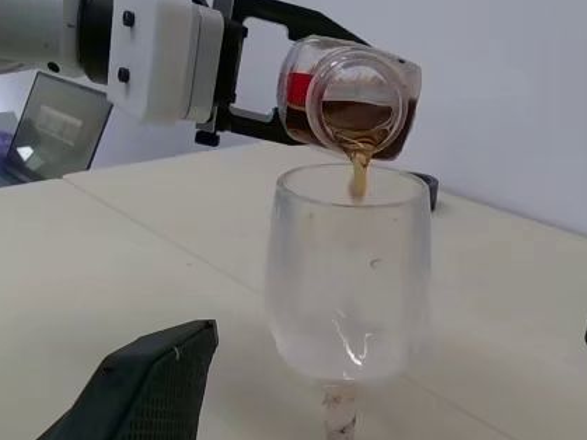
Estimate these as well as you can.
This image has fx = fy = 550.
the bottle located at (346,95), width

Roughly 0.040 m.

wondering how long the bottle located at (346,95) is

Around 0.057 m long.

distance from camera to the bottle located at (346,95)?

0.209 m, roughly.

